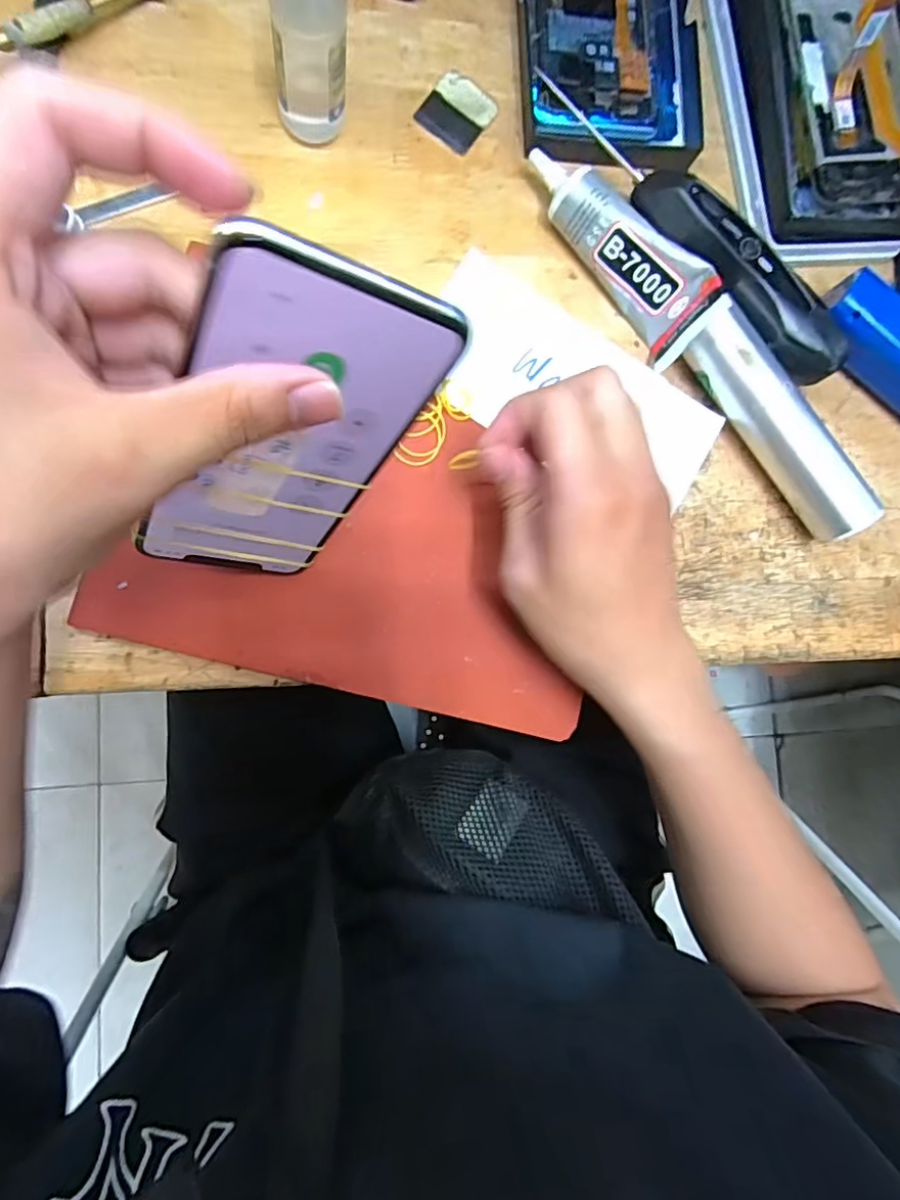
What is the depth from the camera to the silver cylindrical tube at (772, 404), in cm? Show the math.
Edge pixels: (704, 325), (857, 534)
True size across the line of sight ≈ 14.2 cm
Size in pixels = √((857 - 704)² + (534 - 325)²) = 259 px
Focal length ≈ 580 px
Depth = focal length × true size / size in pixels = 580 × 14.2 / 259 = 31.8 cm
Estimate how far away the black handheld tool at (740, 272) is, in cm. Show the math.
Edge pixels: (652, 172), (835, 372)
True size across the line of sight ≈ 14.8 cm
Size in pixels = √((835 - 652)² + (372 - 172)²) = 271 px
Depth = focal length × true size / size in pixels = 580 × 14.8 / 271 = 31.7 cm
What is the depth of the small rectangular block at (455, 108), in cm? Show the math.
Edge pixels: (430, 91), (483, 132)
True size across the line of sight ≈ 3.7 cm
Size in pixels = √((483 - 430)² + (132 - 91)²) = 67 px
Depth = focal length × true size / size in pixels = 580 × 3.7 / 67 = 32.0 cm
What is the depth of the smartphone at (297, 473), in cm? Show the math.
Edge pixels: (347, 259), (268, 574)
True size across the line of sight ≈ 11.7 cm
Size in pixels = √((347 - 268)² + (574 - 259)²) = 325 px
Depth = focal length × true size / size in pixels = 580 × 11.7 / 325 = 20.9 cm
